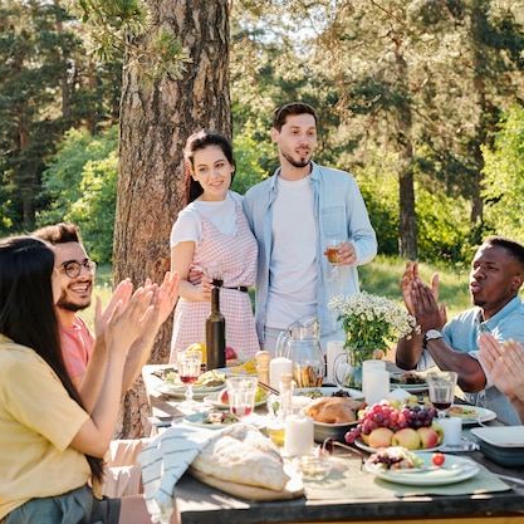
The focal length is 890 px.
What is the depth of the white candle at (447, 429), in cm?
261.5
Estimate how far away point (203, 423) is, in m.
2.85
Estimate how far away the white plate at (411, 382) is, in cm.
337.9
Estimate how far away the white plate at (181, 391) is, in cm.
338.5
